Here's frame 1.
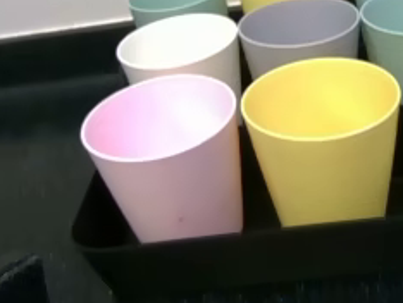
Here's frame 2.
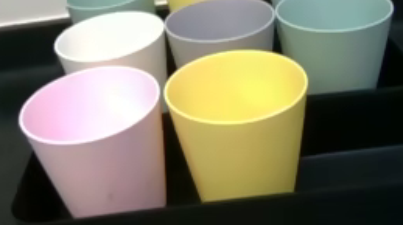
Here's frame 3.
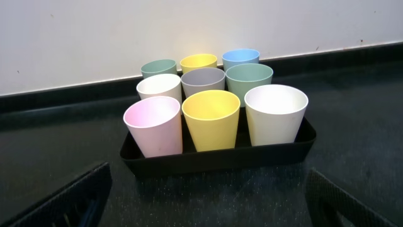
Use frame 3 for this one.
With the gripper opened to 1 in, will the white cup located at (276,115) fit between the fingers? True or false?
False.
